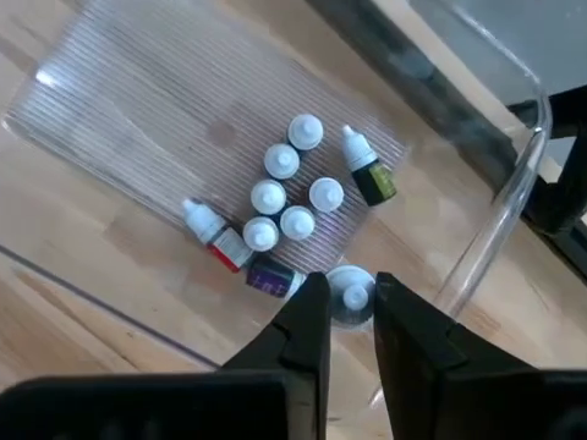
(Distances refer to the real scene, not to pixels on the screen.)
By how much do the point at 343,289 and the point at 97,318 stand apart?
7.32 inches

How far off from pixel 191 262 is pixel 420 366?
0.190m

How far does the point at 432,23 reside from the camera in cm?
23.8

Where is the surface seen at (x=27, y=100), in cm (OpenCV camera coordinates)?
(-14.7, -6.6, 22.4)

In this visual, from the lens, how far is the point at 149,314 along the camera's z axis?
0.781ft

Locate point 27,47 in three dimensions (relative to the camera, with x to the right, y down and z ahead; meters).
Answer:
(-0.145, -0.095, 0.222)

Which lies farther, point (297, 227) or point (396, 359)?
point (297, 227)

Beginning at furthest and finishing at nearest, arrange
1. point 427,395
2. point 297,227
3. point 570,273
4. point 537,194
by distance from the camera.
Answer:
point 570,273, point 537,194, point 297,227, point 427,395

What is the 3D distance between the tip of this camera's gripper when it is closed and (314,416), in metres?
0.050

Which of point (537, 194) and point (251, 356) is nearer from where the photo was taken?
point (251, 356)

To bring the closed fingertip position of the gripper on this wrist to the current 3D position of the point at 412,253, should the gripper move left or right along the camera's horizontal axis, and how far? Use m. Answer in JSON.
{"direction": "right", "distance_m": 0.060}

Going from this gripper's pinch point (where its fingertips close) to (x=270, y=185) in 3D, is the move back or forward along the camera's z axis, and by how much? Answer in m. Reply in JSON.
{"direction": "forward", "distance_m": 0.097}

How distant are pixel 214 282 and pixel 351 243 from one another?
86 mm

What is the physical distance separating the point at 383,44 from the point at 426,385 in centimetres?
21.4

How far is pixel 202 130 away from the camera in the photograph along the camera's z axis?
23.3 cm

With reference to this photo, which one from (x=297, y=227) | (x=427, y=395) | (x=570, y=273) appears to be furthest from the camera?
(x=570, y=273)

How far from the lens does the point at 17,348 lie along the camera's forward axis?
234mm

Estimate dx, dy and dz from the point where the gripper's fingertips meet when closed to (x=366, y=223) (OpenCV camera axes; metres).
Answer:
(0.030, -0.017, 0.136)

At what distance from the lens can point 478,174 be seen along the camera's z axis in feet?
0.812

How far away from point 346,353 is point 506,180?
0.148 metres

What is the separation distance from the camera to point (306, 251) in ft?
0.795

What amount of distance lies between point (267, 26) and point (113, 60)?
8.9 centimetres

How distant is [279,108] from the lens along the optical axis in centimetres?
23.5

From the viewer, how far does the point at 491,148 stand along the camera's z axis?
0.235m

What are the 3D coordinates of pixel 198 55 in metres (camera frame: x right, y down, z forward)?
(-0.054, -0.094, 0.229)

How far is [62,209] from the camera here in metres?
0.230

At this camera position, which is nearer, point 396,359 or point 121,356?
point 396,359
